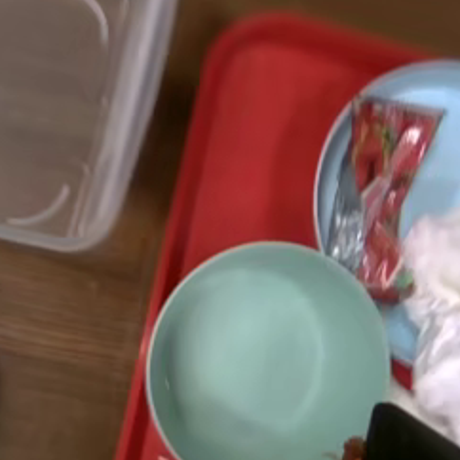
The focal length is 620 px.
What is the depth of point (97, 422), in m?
0.323
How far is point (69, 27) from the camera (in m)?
0.359
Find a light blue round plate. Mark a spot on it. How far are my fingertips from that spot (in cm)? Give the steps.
Where the fingertips would meet: at (133, 435), depth ~ 9.5 cm
Light blue round plate: at (267, 354), depth ~ 33.6 cm
Ahead = object depth - fingertip depth = 33.6 - 9.5 = 24.1 cm
Right of the fingertips ~ 7.0 cm
Down from the fingertips ~ 4.1 cm
Total distance = sqrt(ahead**2 + right**2 + down**2) = sqrt(24.1**2 + 7.0**2 + 4.1**2) = 25.4 cm
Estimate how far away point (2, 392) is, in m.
0.319
